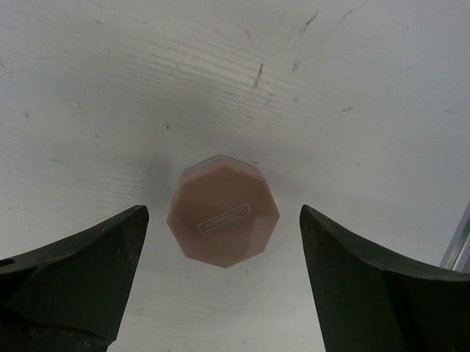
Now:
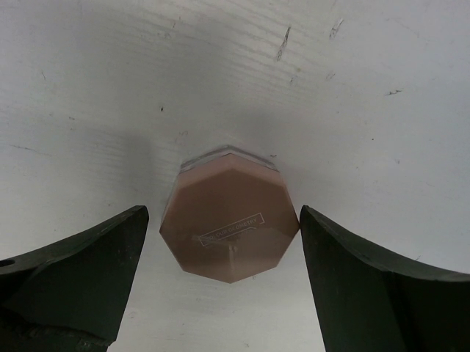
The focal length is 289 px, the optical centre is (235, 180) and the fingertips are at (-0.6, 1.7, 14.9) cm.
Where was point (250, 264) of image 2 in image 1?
[241, 249]
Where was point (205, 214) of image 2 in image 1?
[203, 205]
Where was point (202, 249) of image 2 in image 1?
[201, 236]
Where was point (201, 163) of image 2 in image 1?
[199, 167]
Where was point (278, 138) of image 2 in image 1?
[259, 148]
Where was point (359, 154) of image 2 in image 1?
[325, 159]
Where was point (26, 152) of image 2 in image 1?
[59, 164]
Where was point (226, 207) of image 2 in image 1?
[219, 199]
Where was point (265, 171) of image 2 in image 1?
[250, 170]
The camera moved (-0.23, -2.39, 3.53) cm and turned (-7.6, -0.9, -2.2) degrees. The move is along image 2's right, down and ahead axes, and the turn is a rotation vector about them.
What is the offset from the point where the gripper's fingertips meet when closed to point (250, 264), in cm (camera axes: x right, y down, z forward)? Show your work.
Match in image 1: (241, 249)
Lens distortion: small
Without the rotation = (241, 249) rotated by (7.6, 0.9, 2.2) degrees = (243, 210)
Disparity in y = 210 − 264 = -54 px
Pixels from centre = 210 − 180 = 30 px
Depth = (focal length × move down − pixels from centre × move ahead) / disparity = (289 × (-2.39) − 30 × 3.53) / (-54) = (-690.71 − 105.9) / (-54) = -796.61 / (-54) = 14.8 cm
Right of the camera = (x − centre x) × depth / focal length = (250 − 235) × 14.8 / 289 = 0.8 cm
Down from the camera = (y − centre y) × depth / focal length = (264 − 180) × 14.8 / 289 = 4.3 cm
From the fingertips = (right, down, depth) − fingertips = (0.8, 4.3, 14.8) − (-0.6, 1.7, 14.9) = (1.4, 2.6, -0.1) cm
Between the fingers? maybe
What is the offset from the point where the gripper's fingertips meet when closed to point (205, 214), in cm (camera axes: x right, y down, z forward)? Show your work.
Match in image 1: (203, 205)
Lens distortion: small
Without the rotation = (203, 205) rotated by (7.6, 0.9, 2.2) degrees = (207, 165)
Disparity in y = 165 − 214 = -49 px
Pixels from centre = 165 − 180 = -15 px
Depth = (focal length × move down − pixels from centre × move ahead) / disparity = (289 × (-2.39) − (-15) × 3.53) / (-49) = (-690.71 − (-52.95)) / (-49) = -637.76 / (-49) = 13.0 cm
Right of the camera = (x − centre x) × depth / focal length = (205 − 235) × 13.0 / 289 = -1.3 cm
Down from the camera = (y − centre y) × depth / focal length = (214 − 180) × 13.0 / 289 = 1.5 cm
From the fingertips = (right, down, depth) − fingertips = (-1.3, 1.5, 13.0) − (-0.6, 1.7, 14.9) = (-0.7, -0.2, -1.9) cm
Between the fingers? maybe
